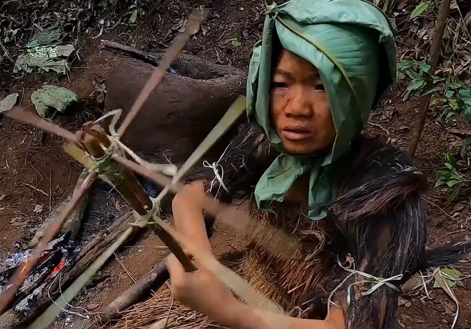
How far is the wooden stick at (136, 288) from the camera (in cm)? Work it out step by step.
Opposite edges: (106, 316), (166, 267)
Actual size: about 23.3 cm
Apparent size = sqrt((166 - 106)^2 + (316 - 267)^2) = 77 px
Focal length: about 490 px
Depth = focal length * actual size / apparent size = 490 * 23.3 / 77 = 148.3 cm
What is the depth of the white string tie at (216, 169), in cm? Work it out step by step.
Opposite edges: (226, 147), (227, 192)
Actual size: about 11.1 cm
Apparent size = sqrt((227 - 226)^2 + (192 - 147)^2) = 45 px
Depth = focal length * actual size / apparent size = 490 * 11.1 / 45 = 120.9 cm
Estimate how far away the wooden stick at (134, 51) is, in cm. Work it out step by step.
Opposite edges: (100, 40), (159, 62)
Actual size: about 29.1 cm
Apparent size = sqrt((159 - 100)^2 + (62 - 40)^2) = 63 px
Depth = focal length * actual size / apparent size = 490 * 29.1 / 63 = 226.3 cm
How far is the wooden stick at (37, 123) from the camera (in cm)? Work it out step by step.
Opposite edges: (4, 111), (77, 140)
Actual size: about 9.4 cm
Apparent size = sqrt((77 - 4)^2 + (140 - 111)^2) = 79 px
Depth = focal length * actual size / apparent size = 490 * 9.4 / 79 = 58.3 cm
